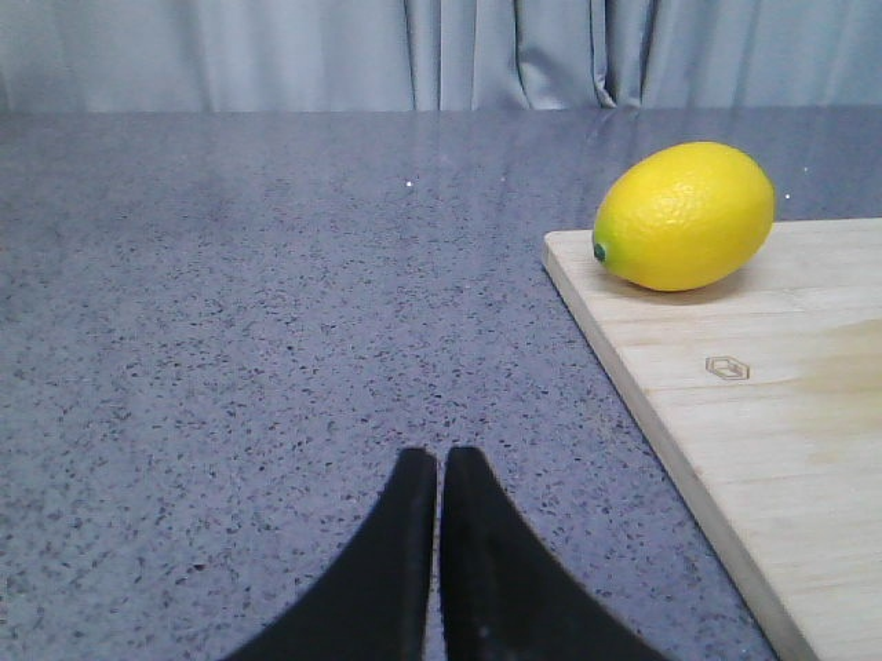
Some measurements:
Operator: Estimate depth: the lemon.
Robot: 293 mm
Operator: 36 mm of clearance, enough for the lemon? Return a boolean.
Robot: false
